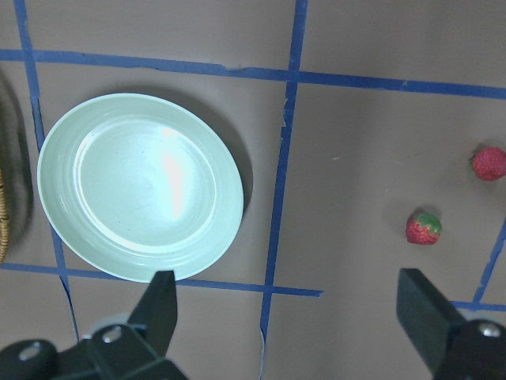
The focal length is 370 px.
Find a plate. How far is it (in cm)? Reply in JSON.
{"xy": [139, 181], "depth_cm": 36.8}
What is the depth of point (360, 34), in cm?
31.3
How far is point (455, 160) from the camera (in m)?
0.355
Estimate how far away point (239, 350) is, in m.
0.463
